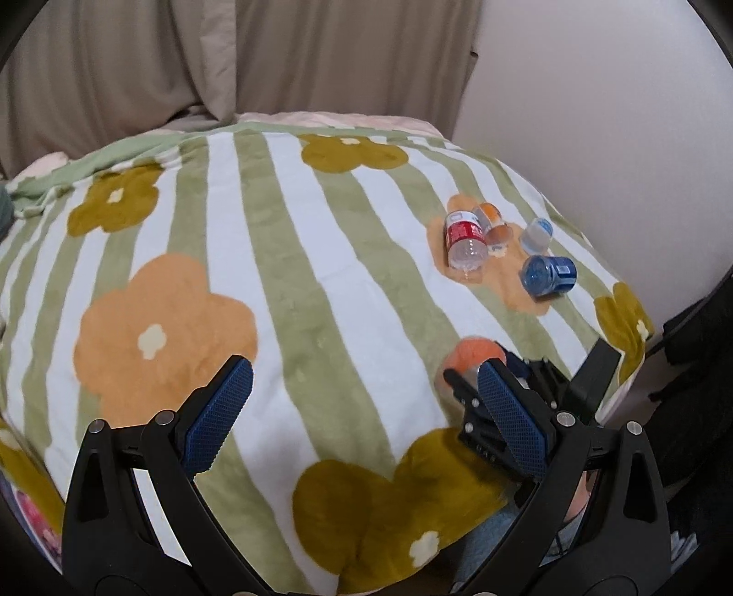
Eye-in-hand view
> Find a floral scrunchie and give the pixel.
Not visible
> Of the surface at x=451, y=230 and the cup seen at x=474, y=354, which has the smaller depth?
The cup seen at x=474, y=354
